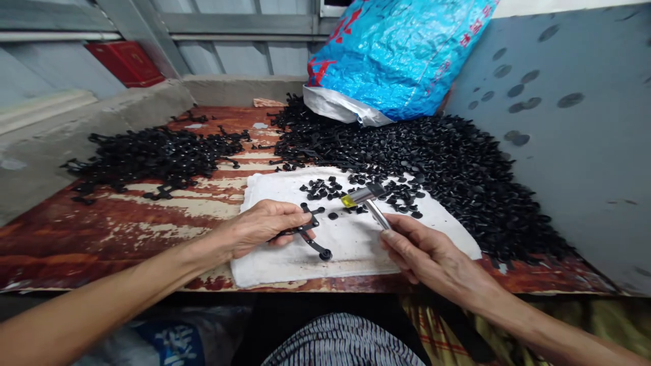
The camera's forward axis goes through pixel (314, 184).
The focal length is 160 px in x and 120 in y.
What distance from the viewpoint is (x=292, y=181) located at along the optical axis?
32.7 centimetres

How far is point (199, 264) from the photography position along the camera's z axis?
5.70 inches

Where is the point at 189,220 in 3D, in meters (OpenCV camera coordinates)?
(-0.222, 0.086, 0.281)

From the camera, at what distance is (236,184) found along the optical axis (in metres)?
0.346

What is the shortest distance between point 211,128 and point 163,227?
0.453 m

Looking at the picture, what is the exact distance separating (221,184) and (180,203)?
0.085 metres

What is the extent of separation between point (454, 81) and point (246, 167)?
65.1 cm

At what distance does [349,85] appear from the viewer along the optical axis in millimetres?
381

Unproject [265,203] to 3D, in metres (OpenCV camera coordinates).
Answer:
(-0.060, 0.032, 0.195)

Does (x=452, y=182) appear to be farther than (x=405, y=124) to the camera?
No

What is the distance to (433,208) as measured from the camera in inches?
10.87

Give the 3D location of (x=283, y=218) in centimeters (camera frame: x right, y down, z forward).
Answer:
(-3.5, 5.2, 18.3)

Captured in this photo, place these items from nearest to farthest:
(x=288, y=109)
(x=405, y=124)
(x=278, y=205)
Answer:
(x=278, y=205)
(x=405, y=124)
(x=288, y=109)

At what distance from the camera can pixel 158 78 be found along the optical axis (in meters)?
0.563

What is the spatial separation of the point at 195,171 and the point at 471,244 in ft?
1.776

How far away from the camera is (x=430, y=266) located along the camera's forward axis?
14.7cm

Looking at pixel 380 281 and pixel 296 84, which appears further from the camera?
pixel 296 84

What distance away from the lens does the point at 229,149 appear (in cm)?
40.9

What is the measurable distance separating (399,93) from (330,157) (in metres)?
0.269

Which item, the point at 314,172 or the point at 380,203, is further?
the point at 314,172

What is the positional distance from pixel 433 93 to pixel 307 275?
0.597 meters

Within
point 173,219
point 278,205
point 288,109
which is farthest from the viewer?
point 288,109

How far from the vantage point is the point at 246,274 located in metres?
0.206
